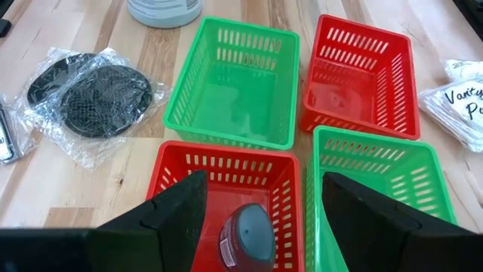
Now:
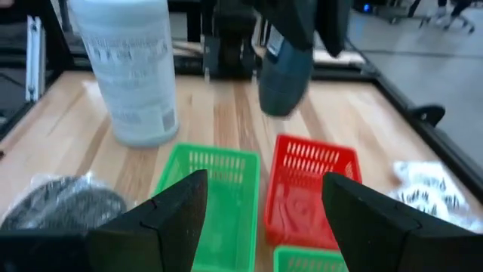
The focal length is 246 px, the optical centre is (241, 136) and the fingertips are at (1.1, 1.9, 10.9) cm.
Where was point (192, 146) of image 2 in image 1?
[222, 21]
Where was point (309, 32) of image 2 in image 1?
out of view
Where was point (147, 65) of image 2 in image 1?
out of view
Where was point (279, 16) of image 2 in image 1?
out of view
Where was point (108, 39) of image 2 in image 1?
out of view
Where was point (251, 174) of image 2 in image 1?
[288, 58]
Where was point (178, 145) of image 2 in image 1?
[206, 19]
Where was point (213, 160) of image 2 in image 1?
[244, 41]
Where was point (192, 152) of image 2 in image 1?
[221, 29]
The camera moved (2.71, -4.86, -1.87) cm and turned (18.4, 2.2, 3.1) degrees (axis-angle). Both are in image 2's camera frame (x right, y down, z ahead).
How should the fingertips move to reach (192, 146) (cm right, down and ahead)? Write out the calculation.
Same point in image 1: (222, 21)
Lens distortion: small
Corrected for the turn = (222, 21) rotated by (-18.4, -2.2, -3.1) degrees = (211, 108)
Shift in y = 108 - 146 = -38 px
Pixels from centre = 108 - 136 = -28 px
Depth = (focal length * move down - pixels from centre * move ahead) / shift = (246 * (-4.86) - (-28) * (-1.87)) / (-38) = (-1195.56 - 52.36) / (-38) = -1247.92 / (-38) = 32.8 cm
Right of the camera = (x - centre x) * depth / focal length = (192 - 241) * 32.8 / 246 = -6.5 cm
Down from the camera = (y - centre y) * depth / focal length = (146 - 136) * 32.8 / 246 = 1.3 cm
From the fingertips = (right, down, depth) - fingertips = (-6.5, 1.3, 32.8) - (1.1, 1.9, 10.9) = (-7.6, -0.6, 21.9) cm
Would closing now pinch that exact spot? no
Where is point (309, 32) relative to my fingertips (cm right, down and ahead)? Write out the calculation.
Same point in image 1: out of view, so can't triangulate
Depth by eye ≈ 14.5 cm
Right of the camera = (x - centre x) * depth / focal length = (309 - 241) * 14.5 / 246 = 4.0 cm
Down from the camera = (y - centre y) * depth / focal length = (32 - 136) * 14.5 / 246 = -6.1 cm
From the fingertips = (right, down, depth) - fingertips = (4.0, -6.1, 14.5) - (1.1, 1.9, 10.9) = (2.9, -8.0, 3.6) cm
Would closing now pinch that exact spot? no
